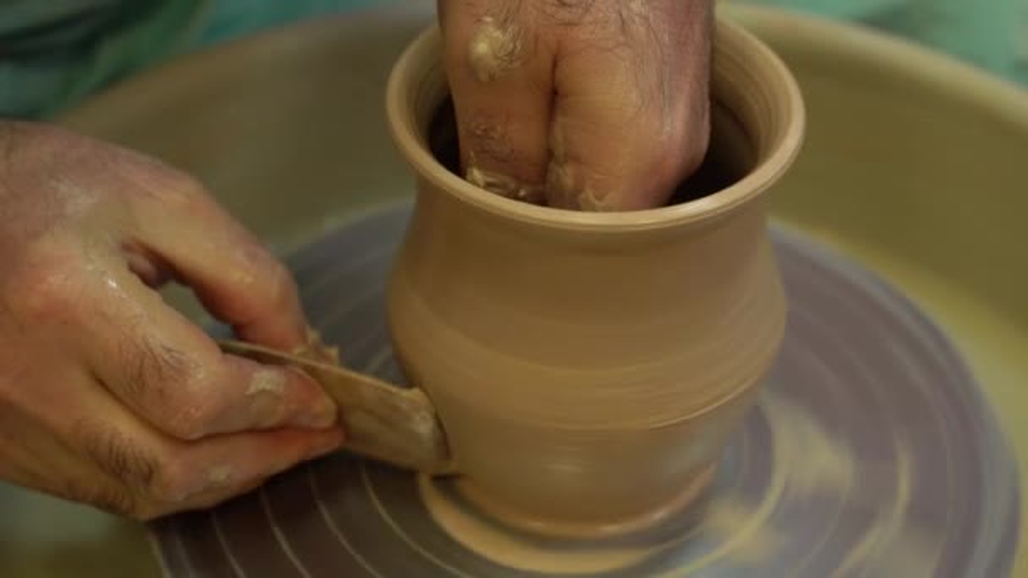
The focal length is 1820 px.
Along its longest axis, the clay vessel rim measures 13.0 cm.
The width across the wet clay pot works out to 15.2 cm.
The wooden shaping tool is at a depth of 64.6 cm.
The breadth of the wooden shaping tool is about 2.8 cm.
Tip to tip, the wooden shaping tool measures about 9.4 cm.
